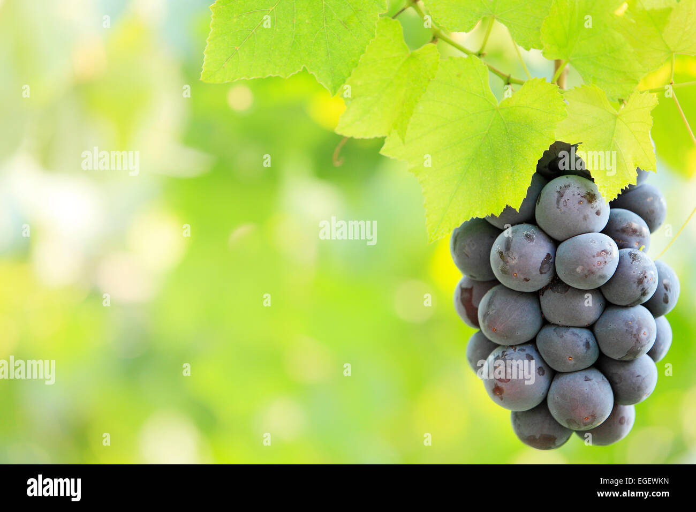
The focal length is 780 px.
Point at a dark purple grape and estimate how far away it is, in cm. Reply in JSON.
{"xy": [570, 305], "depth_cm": 27.9}
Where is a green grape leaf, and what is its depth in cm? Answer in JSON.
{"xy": [475, 143], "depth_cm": 27.3}
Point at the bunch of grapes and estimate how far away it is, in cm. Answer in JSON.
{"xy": [567, 305], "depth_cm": 27.9}
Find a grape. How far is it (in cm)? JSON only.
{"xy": [570, 208], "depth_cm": 27.0}
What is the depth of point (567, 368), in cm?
28.5
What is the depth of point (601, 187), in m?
0.263
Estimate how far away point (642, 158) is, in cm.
27.3
